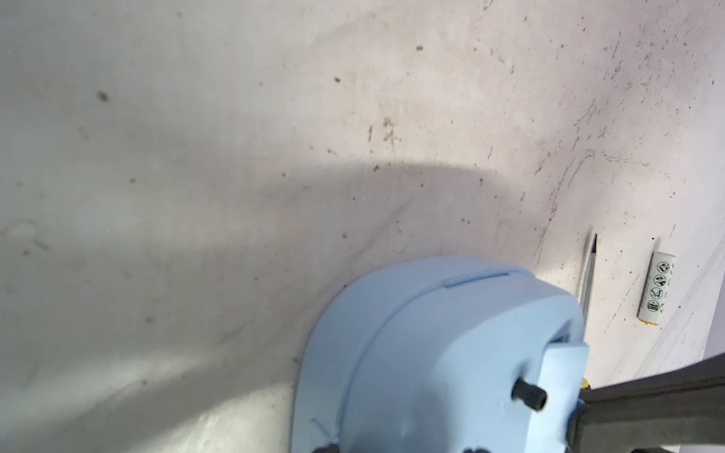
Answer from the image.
(1) how far away is point 640,423 from the camera in this shot
Tell me briefly.
Solution: 4.6 in.
(2) Determine whether point 557,242 is located at a distance greater than 12 in from the camera. (Y/N)
Solution: N.
(3) Let me check the distance from point 92,157 to point 71,331. Tell me briefly.
Solution: ~1.2 in
